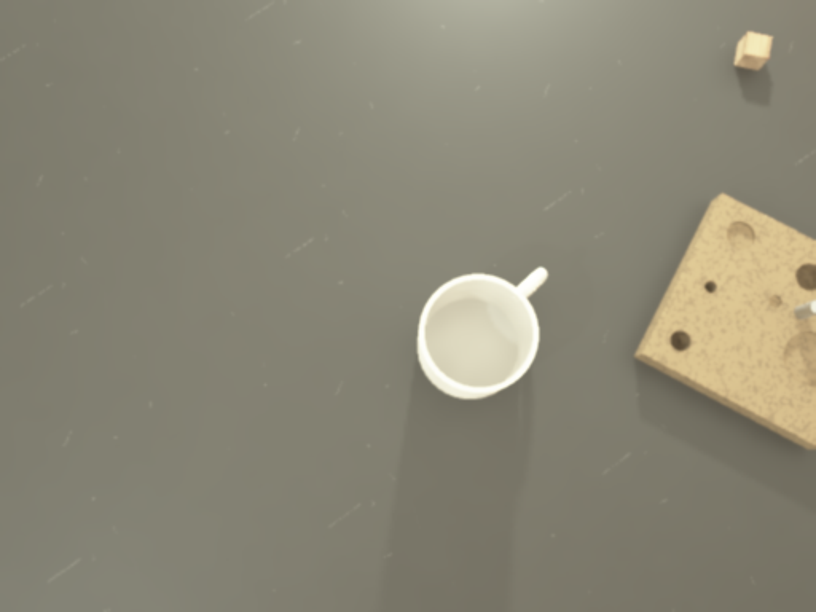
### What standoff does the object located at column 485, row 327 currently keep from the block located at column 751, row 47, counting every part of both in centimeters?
28.9

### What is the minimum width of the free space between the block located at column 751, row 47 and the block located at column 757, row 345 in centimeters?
13.8

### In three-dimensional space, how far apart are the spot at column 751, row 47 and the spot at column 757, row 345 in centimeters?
27.7

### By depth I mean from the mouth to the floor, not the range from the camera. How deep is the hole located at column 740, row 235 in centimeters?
0.5

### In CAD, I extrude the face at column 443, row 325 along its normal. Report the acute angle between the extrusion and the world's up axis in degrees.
0

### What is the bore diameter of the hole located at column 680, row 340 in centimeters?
1.8

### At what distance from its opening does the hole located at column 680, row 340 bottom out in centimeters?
2.2

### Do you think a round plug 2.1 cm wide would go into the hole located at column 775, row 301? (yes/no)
no

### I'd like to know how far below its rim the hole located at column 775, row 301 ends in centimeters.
0.4

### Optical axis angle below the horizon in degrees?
80

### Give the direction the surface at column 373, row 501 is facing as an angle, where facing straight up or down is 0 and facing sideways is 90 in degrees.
0

